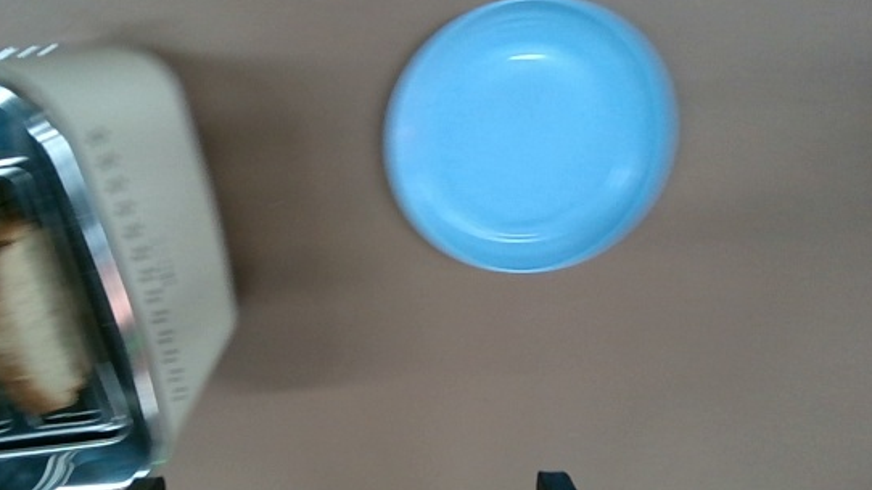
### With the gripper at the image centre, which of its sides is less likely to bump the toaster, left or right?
right

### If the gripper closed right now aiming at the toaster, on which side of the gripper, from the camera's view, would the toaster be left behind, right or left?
left

